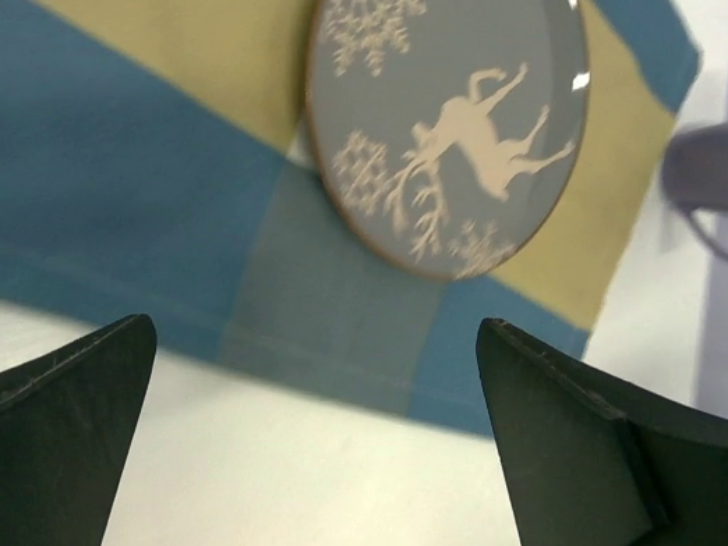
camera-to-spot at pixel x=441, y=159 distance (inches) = 12.5
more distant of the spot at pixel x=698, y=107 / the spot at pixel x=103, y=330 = spot at pixel x=698, y=107
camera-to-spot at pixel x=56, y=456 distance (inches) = 3.8
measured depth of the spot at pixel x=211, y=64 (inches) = 9.2
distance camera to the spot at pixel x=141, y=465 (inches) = 10.0
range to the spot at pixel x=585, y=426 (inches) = 3.5
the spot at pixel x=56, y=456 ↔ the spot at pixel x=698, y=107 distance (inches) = 22.3
